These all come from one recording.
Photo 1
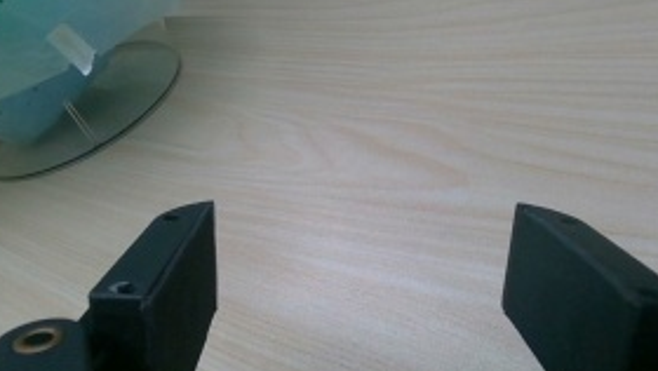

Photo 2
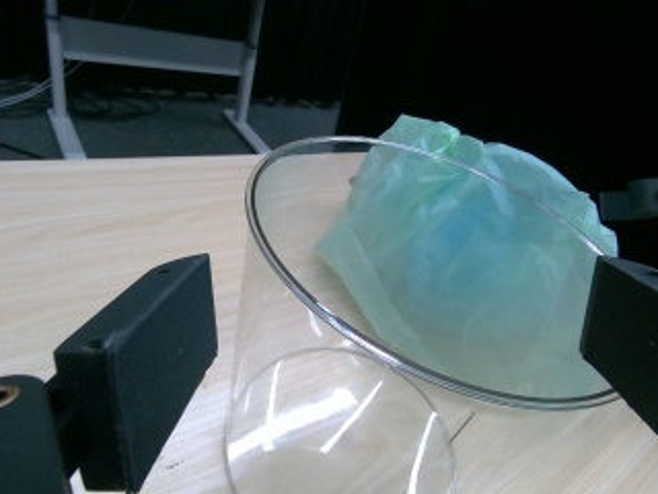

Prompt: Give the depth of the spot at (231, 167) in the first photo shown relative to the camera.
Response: 233 mm.

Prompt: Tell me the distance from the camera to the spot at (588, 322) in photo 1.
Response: 77 mm.

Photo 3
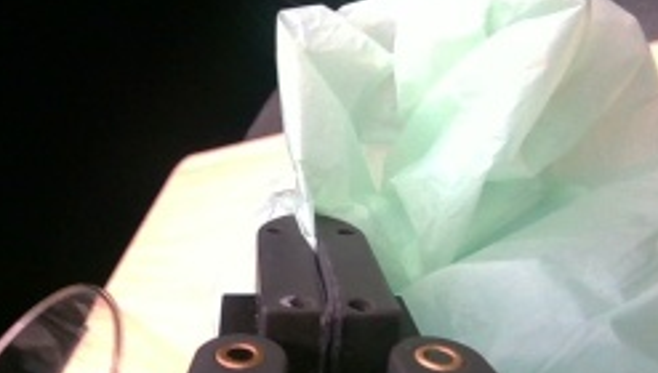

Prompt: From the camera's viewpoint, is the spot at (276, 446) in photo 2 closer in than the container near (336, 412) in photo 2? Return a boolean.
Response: False

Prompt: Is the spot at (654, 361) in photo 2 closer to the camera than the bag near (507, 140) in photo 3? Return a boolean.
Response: True

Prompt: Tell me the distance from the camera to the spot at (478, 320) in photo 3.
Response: 119 mm.

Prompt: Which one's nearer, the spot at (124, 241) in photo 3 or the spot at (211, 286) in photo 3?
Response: The spot at (211, 286) in photo 3.

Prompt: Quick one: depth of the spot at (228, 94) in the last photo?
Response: 1490 mm.

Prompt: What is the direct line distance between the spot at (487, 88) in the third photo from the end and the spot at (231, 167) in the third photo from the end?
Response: 119 mm.

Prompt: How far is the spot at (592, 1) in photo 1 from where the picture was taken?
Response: 252 mm.

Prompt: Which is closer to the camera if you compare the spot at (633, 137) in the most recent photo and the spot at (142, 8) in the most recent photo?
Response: The spot at (633, 137) in the most recent photo.

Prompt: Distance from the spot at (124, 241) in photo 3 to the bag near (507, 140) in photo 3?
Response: 1221 mm.

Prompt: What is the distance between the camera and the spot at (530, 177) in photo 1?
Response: 183 mm.

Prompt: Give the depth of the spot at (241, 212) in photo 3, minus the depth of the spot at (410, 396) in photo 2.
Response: 435 mm.

